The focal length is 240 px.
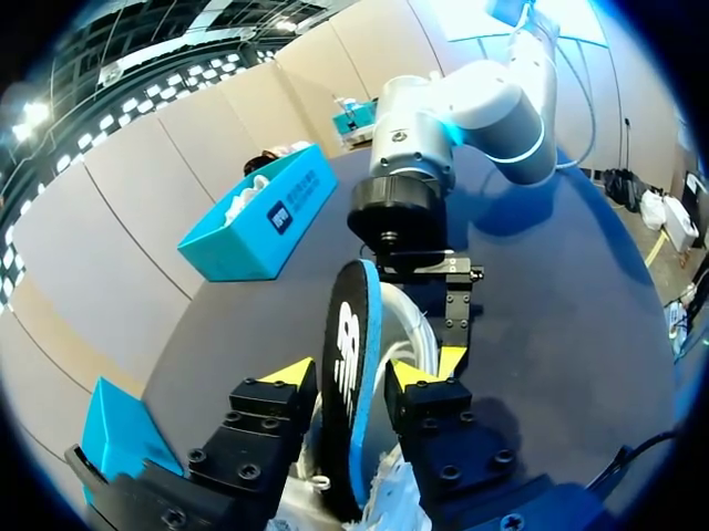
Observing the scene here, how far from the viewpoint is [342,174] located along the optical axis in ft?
2.303

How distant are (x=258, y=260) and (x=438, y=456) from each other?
0.411m

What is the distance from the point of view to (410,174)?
20.7cm

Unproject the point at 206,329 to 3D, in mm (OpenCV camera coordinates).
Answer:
(-312, 125, 421)

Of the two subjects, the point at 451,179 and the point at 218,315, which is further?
the point at 218,315

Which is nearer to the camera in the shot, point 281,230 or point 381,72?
point 281,230

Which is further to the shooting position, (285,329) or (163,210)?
(163,210)

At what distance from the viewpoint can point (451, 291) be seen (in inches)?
7.00

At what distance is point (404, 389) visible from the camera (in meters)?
0.080

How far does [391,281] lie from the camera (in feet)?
0.676

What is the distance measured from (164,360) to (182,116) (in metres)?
2.116

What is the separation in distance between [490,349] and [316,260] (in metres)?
0.319

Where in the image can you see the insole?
[349,366]

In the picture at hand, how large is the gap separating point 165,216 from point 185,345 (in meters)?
1.510

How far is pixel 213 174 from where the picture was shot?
172.2 cm

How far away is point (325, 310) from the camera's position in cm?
32.8

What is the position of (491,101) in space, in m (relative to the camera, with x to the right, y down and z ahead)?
(0.131, -0.160, 0.147)

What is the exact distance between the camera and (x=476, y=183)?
388 mm
